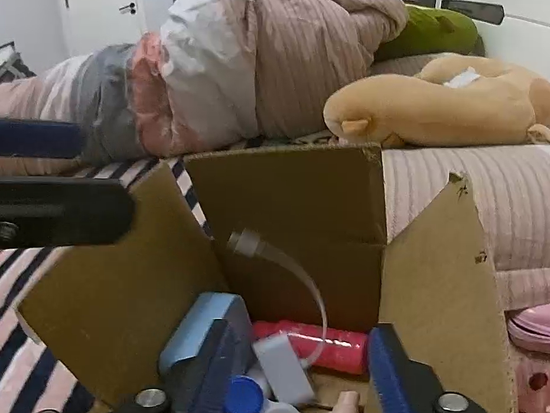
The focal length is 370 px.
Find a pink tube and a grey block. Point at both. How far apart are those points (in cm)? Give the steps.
Pink tube: at (315, 342), depth ≈ 27.4 cm
Grey block: at (283, 365), depth ≈ 25.0 cm
Gap across the image ≈ 2.6 cm
Depth gap = 27.4 - 25.0 = 2.4 cm
Straight-line distance = √(gap across the image² + depth gap²) = √(2.6² + 2.4²) = 3.5 cm
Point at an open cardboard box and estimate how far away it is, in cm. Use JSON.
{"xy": [298, 200], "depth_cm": 23.3}
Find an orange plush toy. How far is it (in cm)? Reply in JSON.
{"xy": [445, 100], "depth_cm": 40.8}
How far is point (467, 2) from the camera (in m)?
0.848
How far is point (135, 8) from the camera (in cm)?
252.8
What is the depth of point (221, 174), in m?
0.237
